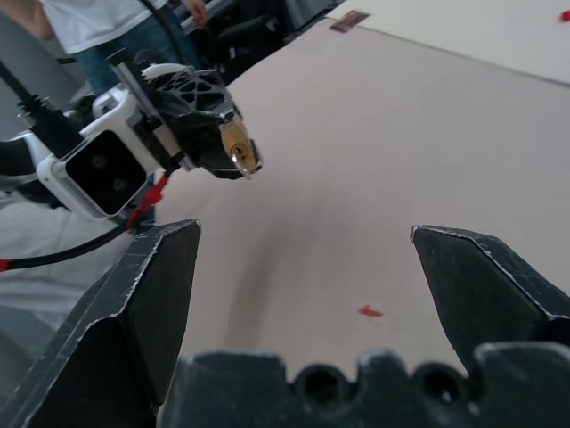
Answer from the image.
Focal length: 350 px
- farther target (the padlock at (238,144), the surface at (316,268)): The surface at (316,268).
- the surface at (414,54) rearward offset from the surface at (296,309): 16.3 cm.
- measured depth of the surface at (171,96): 19.6 cm.
- distance to the surface at (321,33) minus distance to the surface at (330,218): 32.6 cm.
- sensor-to-surface at (348,304) distance: 22.9 cm.
- distance the surface at (414,54) to the padlock at (238,144): 31.7 cm.
